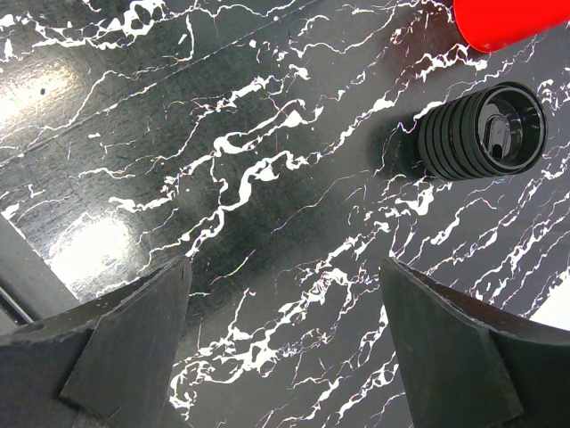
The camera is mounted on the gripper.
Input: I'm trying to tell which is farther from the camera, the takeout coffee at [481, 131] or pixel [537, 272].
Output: The more distant is pixel [537, 272].
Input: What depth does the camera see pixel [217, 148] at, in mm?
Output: Roughly 327 millimetres from the viewpoint.
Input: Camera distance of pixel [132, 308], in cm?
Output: 9.2 centimetres from the camera.
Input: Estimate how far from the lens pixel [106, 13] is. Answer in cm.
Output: Looks like 28.6 centimetres.
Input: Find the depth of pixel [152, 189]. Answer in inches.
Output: Roughly 12.2 inches from the viewpoint.
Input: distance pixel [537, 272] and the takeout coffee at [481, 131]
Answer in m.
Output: Around 0.298 metres, point to point.
